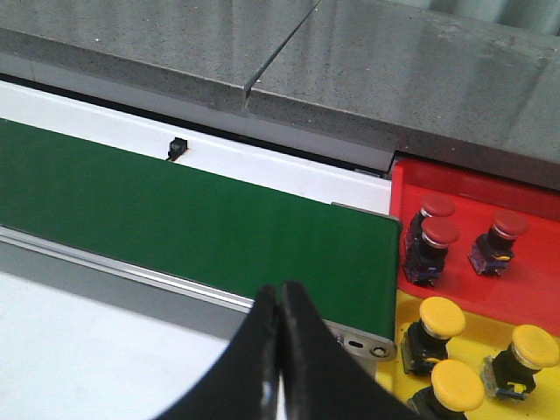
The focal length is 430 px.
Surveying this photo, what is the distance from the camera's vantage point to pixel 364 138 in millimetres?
599

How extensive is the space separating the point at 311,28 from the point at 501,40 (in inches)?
16.63

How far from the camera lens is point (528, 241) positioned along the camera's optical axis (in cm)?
56.2

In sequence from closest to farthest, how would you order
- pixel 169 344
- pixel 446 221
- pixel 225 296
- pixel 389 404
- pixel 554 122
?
1. pixel 389 404
2. pixel 225 296
3. pixel 169 344
4. pixel 446 221
5. pixel 554 122

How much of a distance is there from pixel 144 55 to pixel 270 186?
0.27 meters

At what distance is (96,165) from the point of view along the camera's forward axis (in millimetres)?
473

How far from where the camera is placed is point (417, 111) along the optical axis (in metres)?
0.61

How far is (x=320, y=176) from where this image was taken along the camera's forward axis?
62.2cm

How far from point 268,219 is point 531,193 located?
38.5cm

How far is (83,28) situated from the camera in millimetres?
682

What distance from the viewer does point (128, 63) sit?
62.4 cm

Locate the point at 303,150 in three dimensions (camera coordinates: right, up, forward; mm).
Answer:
(39, 74, 653)

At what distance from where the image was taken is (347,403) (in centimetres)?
6.3

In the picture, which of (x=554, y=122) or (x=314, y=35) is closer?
(x=554, y=122)

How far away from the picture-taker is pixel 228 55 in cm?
67.0

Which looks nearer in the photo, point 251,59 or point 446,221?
point 446,221

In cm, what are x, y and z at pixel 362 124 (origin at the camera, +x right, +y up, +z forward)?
(11.6, 10.2, 58.5)

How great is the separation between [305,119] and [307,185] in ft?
0.30

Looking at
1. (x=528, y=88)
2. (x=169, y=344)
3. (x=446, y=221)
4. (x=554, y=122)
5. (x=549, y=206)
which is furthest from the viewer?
(x=528, y=88)

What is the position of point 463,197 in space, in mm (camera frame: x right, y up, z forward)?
(266, 4, 619)

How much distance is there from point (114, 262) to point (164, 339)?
0.284 feet

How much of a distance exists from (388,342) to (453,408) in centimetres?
6.2

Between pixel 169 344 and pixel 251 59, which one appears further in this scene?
pixel 251 59
